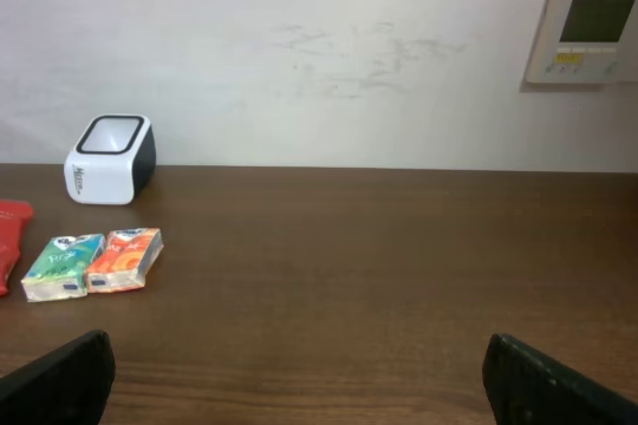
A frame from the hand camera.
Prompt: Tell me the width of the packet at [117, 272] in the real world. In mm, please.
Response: 59

